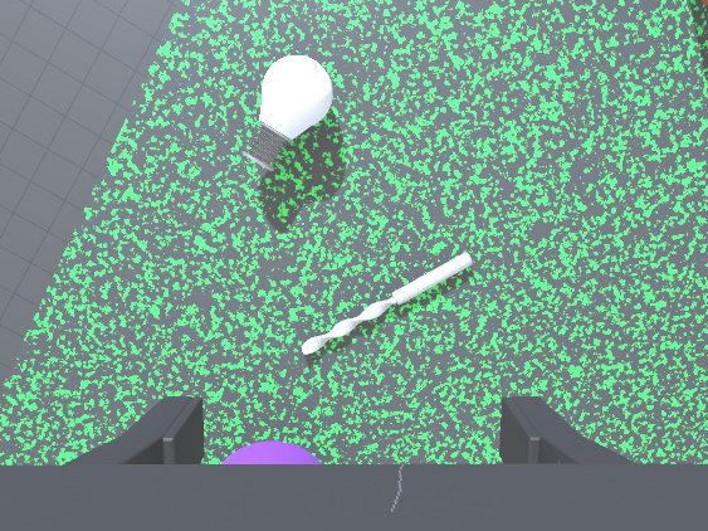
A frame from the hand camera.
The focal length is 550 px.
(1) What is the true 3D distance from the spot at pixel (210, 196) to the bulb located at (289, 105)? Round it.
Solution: 0.05 m
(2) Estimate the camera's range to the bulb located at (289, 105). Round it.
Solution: 0.17 m
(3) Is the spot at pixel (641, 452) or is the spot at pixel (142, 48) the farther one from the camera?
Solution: the spot at pixel (641, 452)
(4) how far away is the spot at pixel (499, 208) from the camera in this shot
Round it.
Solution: 0.20 m
